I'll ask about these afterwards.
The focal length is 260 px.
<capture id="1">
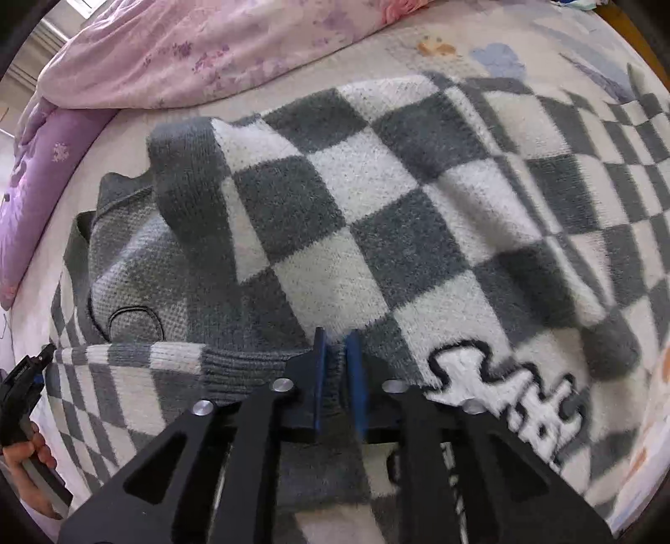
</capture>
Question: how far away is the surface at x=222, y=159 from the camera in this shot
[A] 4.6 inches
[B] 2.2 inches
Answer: A

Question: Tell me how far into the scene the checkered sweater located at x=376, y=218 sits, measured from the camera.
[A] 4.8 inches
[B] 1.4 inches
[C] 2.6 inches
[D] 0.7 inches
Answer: A

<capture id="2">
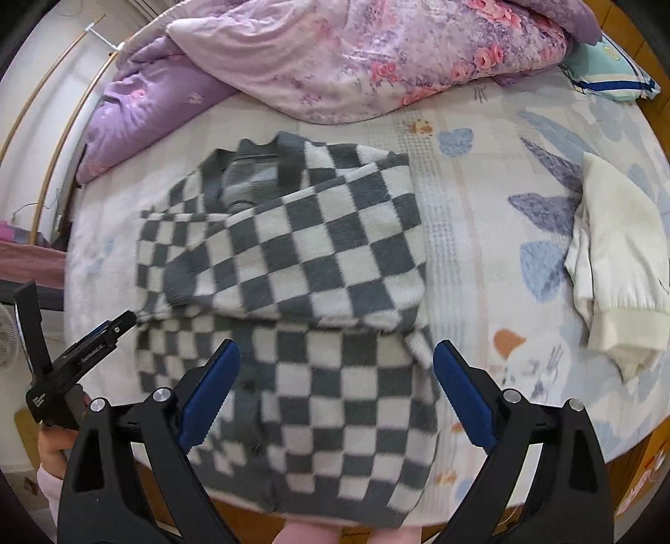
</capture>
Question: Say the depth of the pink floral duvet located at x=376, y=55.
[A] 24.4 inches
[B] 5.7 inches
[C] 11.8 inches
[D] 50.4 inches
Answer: C

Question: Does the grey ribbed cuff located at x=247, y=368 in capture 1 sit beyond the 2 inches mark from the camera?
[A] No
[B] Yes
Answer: B

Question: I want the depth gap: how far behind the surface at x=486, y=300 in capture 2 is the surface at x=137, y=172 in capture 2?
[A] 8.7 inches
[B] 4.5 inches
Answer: A

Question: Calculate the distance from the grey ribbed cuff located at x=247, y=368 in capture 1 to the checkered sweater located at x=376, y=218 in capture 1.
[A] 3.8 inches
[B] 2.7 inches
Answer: A

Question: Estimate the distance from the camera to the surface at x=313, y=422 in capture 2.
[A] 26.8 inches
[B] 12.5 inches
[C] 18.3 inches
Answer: B

